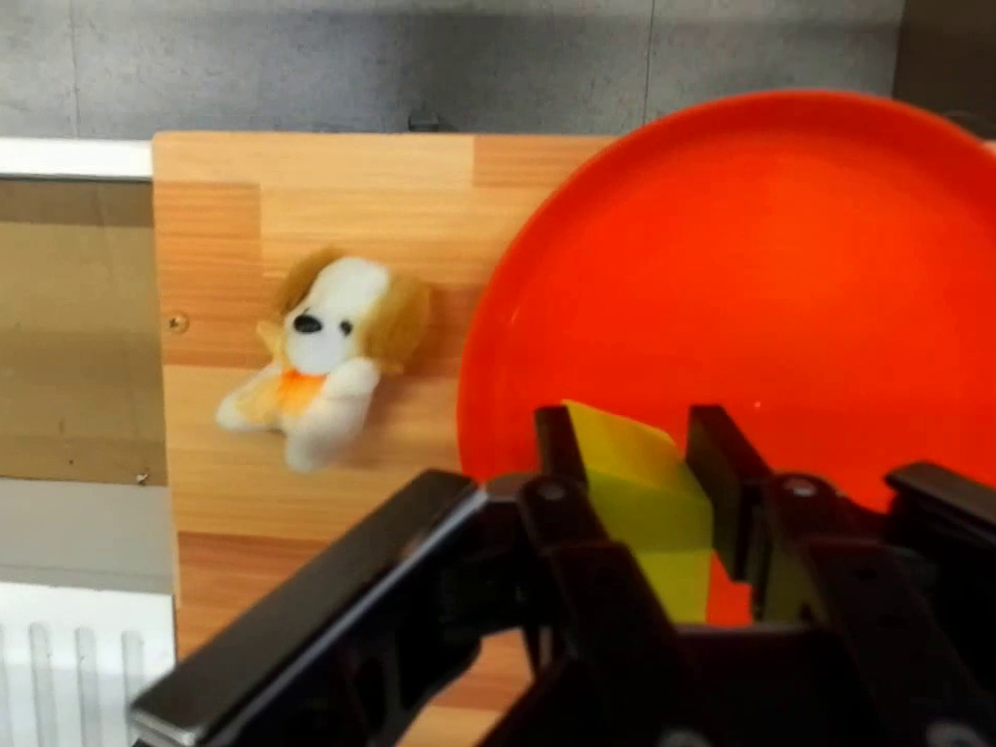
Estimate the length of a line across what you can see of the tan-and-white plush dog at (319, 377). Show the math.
True size ≈ 6.1 cm
Endpoints: (284, 441), (385, 264)
Size in pixels = √((385 − 284)² + (441 − 264)²) = 204 px
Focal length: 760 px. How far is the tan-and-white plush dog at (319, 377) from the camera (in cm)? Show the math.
Depth = focal length × true size ÷ size in pixels = 760 × 6.1 ÷ 204 = 22.7 cm
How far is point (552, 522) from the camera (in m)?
0.12
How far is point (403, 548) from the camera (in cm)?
10.8
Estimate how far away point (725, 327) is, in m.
0.23
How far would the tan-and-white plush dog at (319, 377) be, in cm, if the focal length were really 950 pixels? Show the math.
Depth = focal length × true size ÷ size in pixels = 950 × 6.1 ÷ 204 = 28.4 cm
